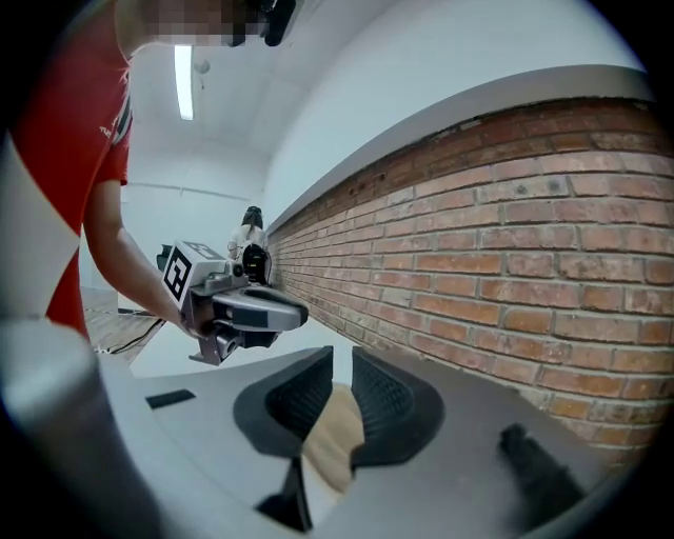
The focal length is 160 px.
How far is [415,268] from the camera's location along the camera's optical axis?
467mm

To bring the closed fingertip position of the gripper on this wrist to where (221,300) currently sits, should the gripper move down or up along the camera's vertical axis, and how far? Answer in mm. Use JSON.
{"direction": "up", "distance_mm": 20}

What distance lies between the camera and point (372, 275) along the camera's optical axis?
612 millimetres

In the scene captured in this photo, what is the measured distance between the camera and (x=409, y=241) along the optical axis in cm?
49.1

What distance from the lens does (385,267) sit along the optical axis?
0.56m

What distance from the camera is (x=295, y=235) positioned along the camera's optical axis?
1373 mm

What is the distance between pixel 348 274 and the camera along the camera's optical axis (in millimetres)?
738

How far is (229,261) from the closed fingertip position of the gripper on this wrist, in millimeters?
188

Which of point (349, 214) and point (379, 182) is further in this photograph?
point (349, 214)

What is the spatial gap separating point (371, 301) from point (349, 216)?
429 mm

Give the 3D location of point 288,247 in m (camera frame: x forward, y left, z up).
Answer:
(1.534, 0.510, 0.216)

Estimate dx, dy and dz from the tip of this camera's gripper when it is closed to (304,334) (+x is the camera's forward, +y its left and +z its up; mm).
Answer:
(443, 118, -182)

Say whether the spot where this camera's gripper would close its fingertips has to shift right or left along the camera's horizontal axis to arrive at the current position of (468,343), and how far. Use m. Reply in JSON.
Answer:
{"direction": "right", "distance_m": 0.333}

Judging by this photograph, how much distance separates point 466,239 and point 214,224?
3147mm

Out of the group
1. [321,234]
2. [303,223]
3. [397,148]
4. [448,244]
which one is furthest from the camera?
[303,223]

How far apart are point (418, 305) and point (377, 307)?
16.5 cm

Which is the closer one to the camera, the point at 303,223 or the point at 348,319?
the point at 348,319

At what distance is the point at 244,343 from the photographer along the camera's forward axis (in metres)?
0.19

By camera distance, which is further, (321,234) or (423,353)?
(321,234)

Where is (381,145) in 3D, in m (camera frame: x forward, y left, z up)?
(0.478, -0.152, 0.446)

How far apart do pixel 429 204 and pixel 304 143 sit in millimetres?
1114

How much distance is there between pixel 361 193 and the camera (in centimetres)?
69.7

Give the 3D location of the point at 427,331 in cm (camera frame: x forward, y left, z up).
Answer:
(41.3, -25.5, -17.9)

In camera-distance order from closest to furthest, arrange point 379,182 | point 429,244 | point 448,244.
point 448,244 → point 429,244 → point 379,182

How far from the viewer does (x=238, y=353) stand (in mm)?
371

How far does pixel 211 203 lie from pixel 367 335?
10.156ft

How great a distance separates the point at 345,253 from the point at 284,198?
2.917 feet
